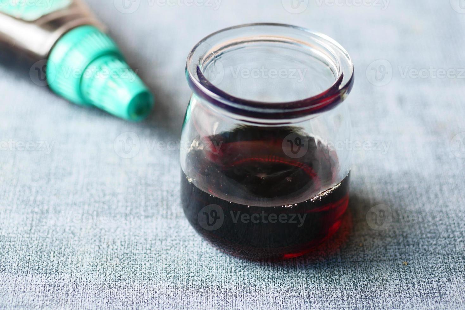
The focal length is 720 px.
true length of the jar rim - 47 mm
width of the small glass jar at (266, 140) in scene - 50 mm
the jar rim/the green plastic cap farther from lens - the green plastic cap
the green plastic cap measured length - 43 mm
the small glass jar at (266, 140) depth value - 233 mm
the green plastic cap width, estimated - 26 mm
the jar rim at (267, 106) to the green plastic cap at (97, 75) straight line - 96 mm
